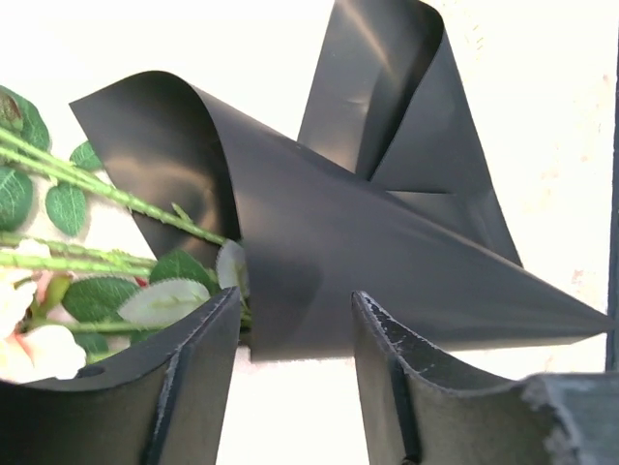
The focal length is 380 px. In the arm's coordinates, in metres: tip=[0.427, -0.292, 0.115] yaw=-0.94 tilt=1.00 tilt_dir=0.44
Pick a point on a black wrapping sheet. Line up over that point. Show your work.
Black wrapping sheet: at (402, 225)
Going straight down, the gripper lands at: (282, 296)
Gap right in the picture ≈ 0.069 m
Gap up in the picture ≈ 0.038 m
Picture right, in the arm's axes = (cos(yaw), sin(yaw)) = (cos(-0.94), sin(-0.94)) = (0.590, -0.808)
Picture up, in the arm's axes = (-sin(yaw), cos(yaw)) = (0.808, 0.590)
Move = gap right * picture right + gap up * picture up = 0.069 * (0.590, -0.808) + 0.038 * (0.808, 0.590) = (0.071, -0.033) m
New position = tip + move = (0.427, -0.292) + (0.071, -0.033) = (0.498, -0.325) m
Distance to move = sqrt(0.071^2 + (-0.033)^2) = 0.078 m
Already lined up (within 0.02 m)? 0.078 >= 0.02, so no
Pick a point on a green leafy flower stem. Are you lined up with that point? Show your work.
Green leafy flower stem: at (59, 170)
Going straight down, the gripper lands at: (282, 296)
Gap right in the picture ≈ -0.109 m
Gap up in the picture ≈ 0.064 m
Picture right, in the arm's axes = (cos(yaw), sin(yaw)) = (cos(-0.94), sin(-0.94)) = (0.590, -0.808)
Picture up, in the arm's axes = (-sin(yaw), cos(yaw)) = (0.808, 0.590)
Move = gap right * picture right + gap up * picture up = -0.109 * (0.590, -0.808) + 0.064 * (0.808, 0.590) = (-0.013, 0.126) m
New position = tip + move = (0.427, -0.292) + (-0.013, 0.126) = (0.414, -0.166) m
Distance to move = sqrt((-0.013)^2 + 0.126^2) = 0.127 m
Lined up (within 0.02 m)? 0.127 >= 0.02, so no
